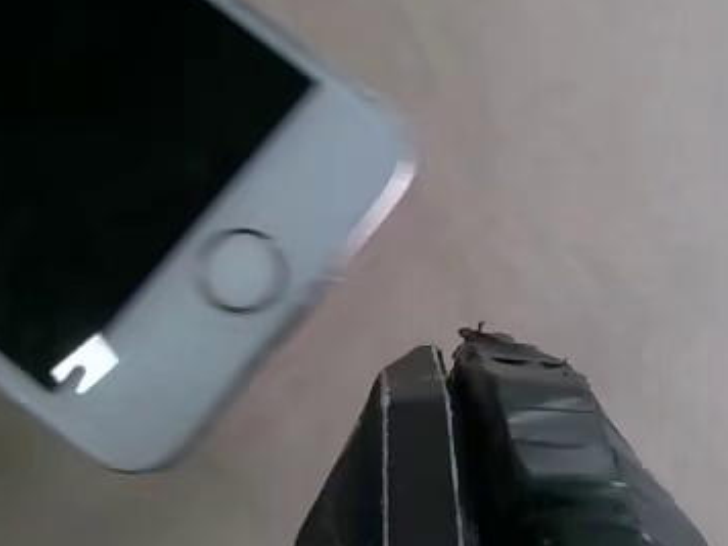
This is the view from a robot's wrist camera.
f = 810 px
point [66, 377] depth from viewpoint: 9.1 cm
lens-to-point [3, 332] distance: 9.1 cm
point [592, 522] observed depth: 5.9 cm
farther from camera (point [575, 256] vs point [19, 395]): point [575, 256]
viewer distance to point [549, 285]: 12.9 cm
